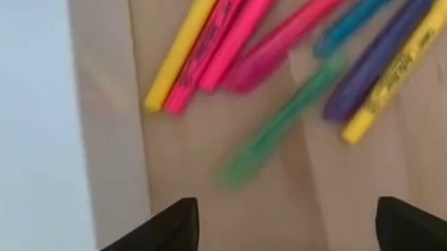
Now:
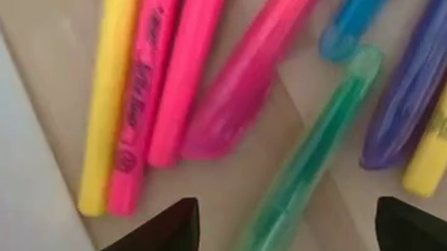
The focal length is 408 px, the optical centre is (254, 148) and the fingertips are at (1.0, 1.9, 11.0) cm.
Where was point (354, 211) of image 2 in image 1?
[309, 144]
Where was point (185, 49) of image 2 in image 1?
[242, 24]
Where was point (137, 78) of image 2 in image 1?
[209, 32]
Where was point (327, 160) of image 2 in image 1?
[303, 110]
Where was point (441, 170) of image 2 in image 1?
[364, 130]
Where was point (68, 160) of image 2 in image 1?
[144, 72]
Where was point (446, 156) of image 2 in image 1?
[368, 122]
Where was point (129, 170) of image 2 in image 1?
[187, 86]
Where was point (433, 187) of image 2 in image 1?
[357, 139]
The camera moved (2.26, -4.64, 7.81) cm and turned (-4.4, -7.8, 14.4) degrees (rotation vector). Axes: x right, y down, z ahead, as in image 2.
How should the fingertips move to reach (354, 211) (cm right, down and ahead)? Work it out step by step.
In image 1: (309, 144)
Lens distortion: small
Corrected for the turn = (309, 144) rotated by (4.4, 7.8, -14.4) degrees = (360, 91)
Parallax in y = 91 - 211 = -120 px
Pixels from centre = 91 - 148 = -57 px
Depth = (focal length * move down - pixels from centre * move ahead) / parallax = (408 * (-4.64) - (-57) * 7.81) / (-120) = (-1893.12 - (-445.17)) / (-120) = -1447.95 / (-120) = 12.1 cm
Right of the camera = (x - centre x) * depth / focal length = (354 - 254) * 12.1 / 408 = 3.0 cm
Down from the camera = (y - centre y) * depth / focal length = (211 - 148) * 12.1 / 408 = 1.9 cm
From the fingertips = (right, down, depth) - fingertips = (3.0, 1.9, 12.1) - (1.0, 1.9, 11.0) = (2.0, 0.0, 1.1) cm
If I closed now, would that point be between the fingertips? maybe
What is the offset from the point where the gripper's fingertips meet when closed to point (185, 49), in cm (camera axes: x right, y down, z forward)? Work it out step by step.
In image 1: (242, 24)
Lens distortion: small
Corrected for the turn = (242, 24) rotated by (4.4, 7.8, -14.4) degrees = (262, -11)
Parallax in x = 262 - 185 = 77 px
Pixels from centre = 262 - 254 = 8 px
Depth = (focal length * move right - pixels from centre * move ahead) / parallax = (408 * 2.26 - 8 * 7.81) / 77 = (922.08 - 62.48) / 77 = 859.6 / 77 = 11.2 cm
Right of the camera = (x - centre x) * depth / focal length = (185 - 254) * 11.2 / 408 = -1.9 cm
Down from the camera = (y - centre y) * depth / focal length = (49 - 148) * 11.2 / 408 = -2.7 cm
From the fingertips = (right, down, depth) - fingertips = (-1.9, -2.7, 11.2) - (1.0, 1.9, 11.0) = (-2.9, -4.6, 0.2) cm
If I closed now, would that point be between the fingertips? no
